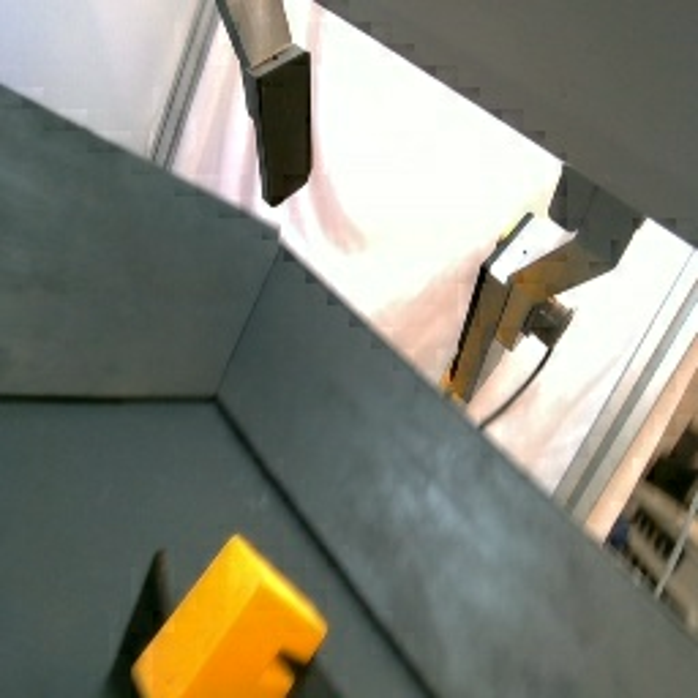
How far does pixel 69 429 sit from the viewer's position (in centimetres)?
37.0

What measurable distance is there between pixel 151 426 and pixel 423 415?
0.991 feet

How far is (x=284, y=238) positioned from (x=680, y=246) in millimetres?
581

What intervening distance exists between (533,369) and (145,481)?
47.4cm

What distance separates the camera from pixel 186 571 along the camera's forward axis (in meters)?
0.332

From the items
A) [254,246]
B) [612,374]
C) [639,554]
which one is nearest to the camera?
[612,374]

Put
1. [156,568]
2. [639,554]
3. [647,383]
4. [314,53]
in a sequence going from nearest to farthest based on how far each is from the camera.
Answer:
[156,568] < [647,383] < [314,53] < [639,554]

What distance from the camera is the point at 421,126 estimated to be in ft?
2.227

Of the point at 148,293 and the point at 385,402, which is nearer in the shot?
the point at 148,293

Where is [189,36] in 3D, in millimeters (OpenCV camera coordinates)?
(-328, -513, 918)

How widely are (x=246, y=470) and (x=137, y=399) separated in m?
0.128

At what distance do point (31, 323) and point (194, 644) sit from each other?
31.2cm

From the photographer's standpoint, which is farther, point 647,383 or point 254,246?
point 254,246

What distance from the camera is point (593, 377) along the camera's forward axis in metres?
0.522

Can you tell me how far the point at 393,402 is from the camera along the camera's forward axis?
1.702ft

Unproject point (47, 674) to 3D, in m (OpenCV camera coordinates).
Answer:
(-0.161, 0.133, 0.233)

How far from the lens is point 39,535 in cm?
28.6

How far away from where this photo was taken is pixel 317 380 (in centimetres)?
53.7

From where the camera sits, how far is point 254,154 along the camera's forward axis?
2.744 ft

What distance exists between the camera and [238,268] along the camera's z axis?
58.2 centimetres

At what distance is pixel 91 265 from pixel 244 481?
0.729 feet

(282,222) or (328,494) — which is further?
(282,222)

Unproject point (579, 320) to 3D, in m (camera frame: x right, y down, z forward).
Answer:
(0.301, -0.030, 0.535)
